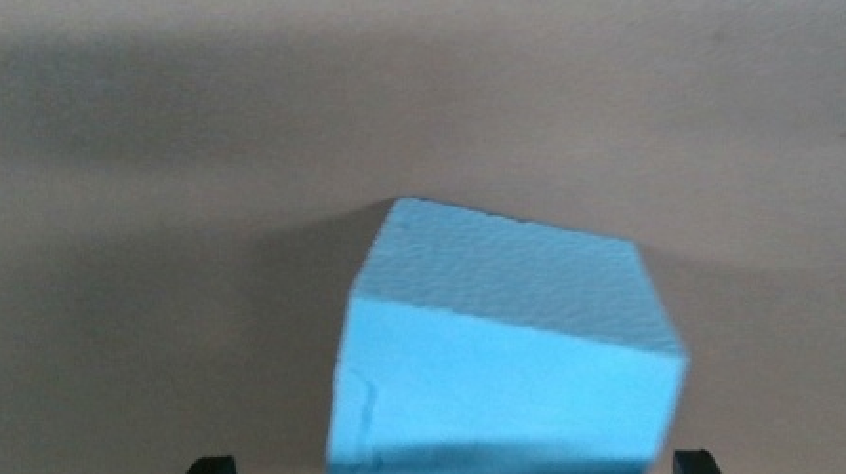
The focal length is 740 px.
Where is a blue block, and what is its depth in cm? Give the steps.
Position in the image: (511, 368)
Edges: (336, 381), (659, 446)
Apparent span = √((659 - 336)² + (446 - 381)²) = 329 px
Actual span ≈ 5.8 cm
Depth = focal length × actual span / apparent span = 740 × 5.8 / 329 = 13.0 cm
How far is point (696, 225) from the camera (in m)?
0.186
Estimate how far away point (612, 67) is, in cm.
17.5
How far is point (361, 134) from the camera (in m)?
0.180
